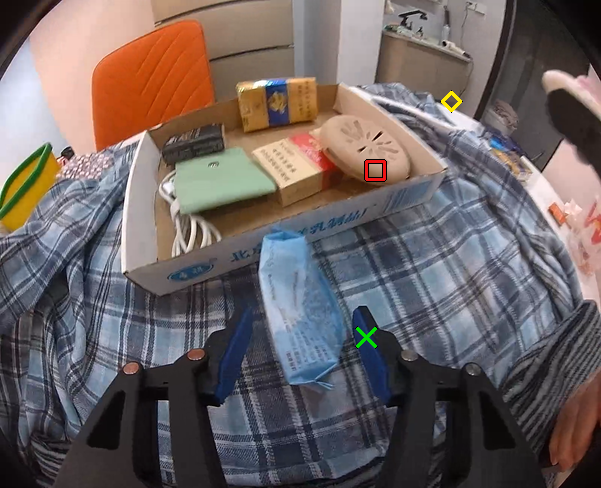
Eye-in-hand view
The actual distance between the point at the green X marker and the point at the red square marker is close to 11.8 cm.
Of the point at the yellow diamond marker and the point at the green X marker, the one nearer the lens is the point at the green X marker.
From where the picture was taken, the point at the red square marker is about 15.4 cm away.
